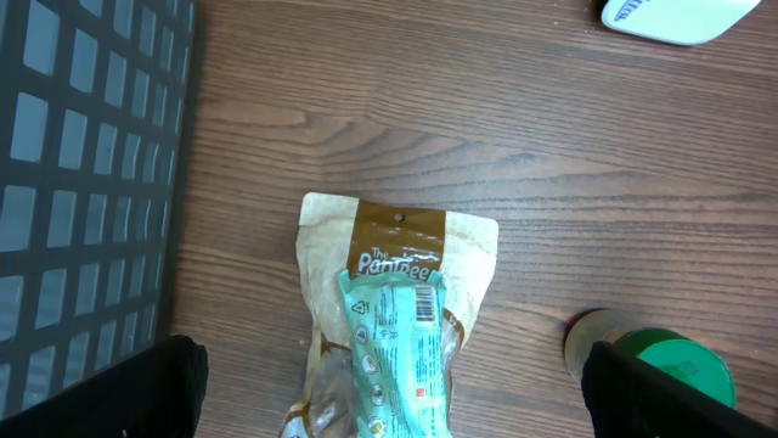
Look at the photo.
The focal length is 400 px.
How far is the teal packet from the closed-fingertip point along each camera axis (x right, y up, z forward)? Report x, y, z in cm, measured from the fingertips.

(0.5, -2.2, 17.1)

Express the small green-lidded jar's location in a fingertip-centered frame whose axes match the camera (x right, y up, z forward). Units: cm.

(15.4, -3.9, 13.3)

